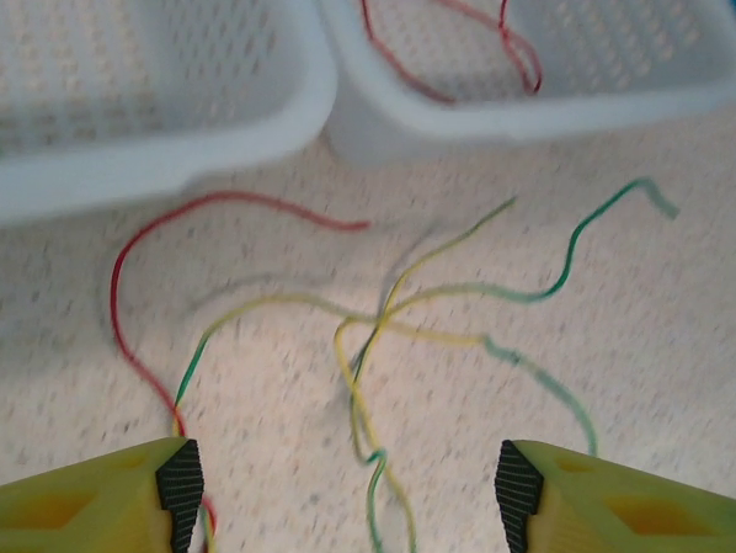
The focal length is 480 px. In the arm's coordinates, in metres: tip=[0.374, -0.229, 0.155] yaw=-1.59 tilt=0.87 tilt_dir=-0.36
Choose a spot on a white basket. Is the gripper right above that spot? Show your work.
White basket: pixel (628, 59)
Going straight down, the gripper lands at: (237, 455)
Gap right in the picture ≈ 0.225 m
Gap up in the picture ≈ 0.248 m
Picture right, in the arm's axes = (cos(yaw), sin(yaw)) = (cos(-1.59), sin(-1.59)) = (-0.019, -1.000)
Picture up, in the arm's axes = (-sin(yaw), cos(yaw)) = (1.000, -0.019)
Move = gap right × picture right + gap up × picture up = 0.225 × (-0.019, -1.000) + 0.248 × (1.000, -0.019) = (0.244, -0.230) m
Goal = tip + move = (0.374, -0.229) + (0.244, -0.230) = (0.618, -0.459) m
Length of the move = √(0.244² + (-0.230)²) = 0.335 m
Lined up (within 0.02 m)? 0.335 ≥ 0.02, so no
